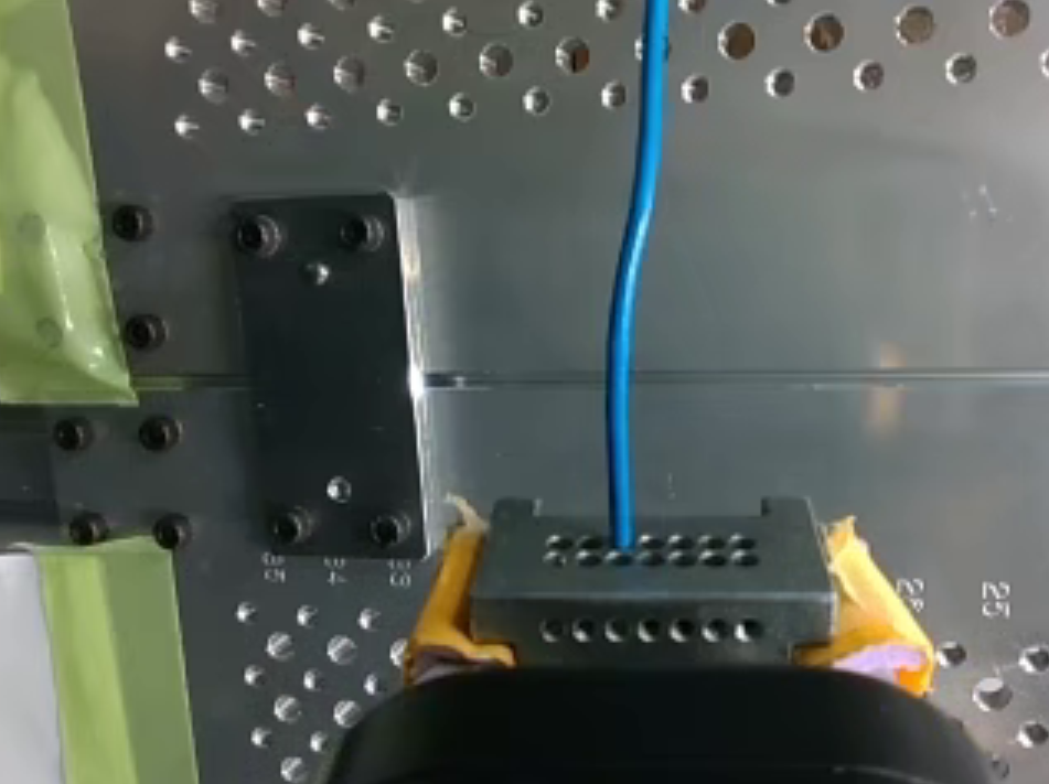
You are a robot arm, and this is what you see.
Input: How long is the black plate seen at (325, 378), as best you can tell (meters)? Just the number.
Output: 0.099
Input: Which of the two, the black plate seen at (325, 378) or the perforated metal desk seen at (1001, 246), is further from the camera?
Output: black plate
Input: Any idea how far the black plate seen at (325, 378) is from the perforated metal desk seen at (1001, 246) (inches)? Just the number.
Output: 6.9
